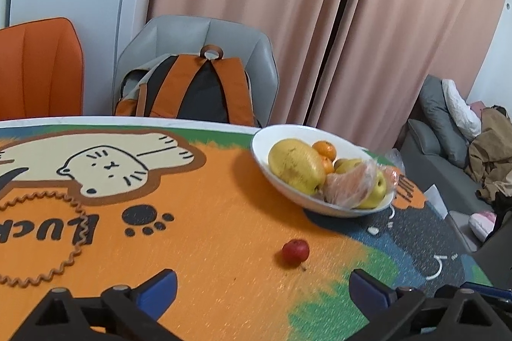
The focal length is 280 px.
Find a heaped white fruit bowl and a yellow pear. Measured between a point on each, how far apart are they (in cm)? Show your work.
Heaped white fruit bowl: pixel (268, 136), depth ~ 39.0 cm
Yellow pear: pixel (293, 160), depth ~ 30.5 cm
Difference in the image plane ~ 5.5 cm
Depth difference = 39.0 - 30.5 = 8.5 cm
Total distance = sqrt(difference in the image plane**2 + depth difference**2) = sqrt(5.5**2 + 8.5**2) = 10.1 cm
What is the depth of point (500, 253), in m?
0.71
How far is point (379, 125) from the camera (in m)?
1.81
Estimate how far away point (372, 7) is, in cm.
120.4
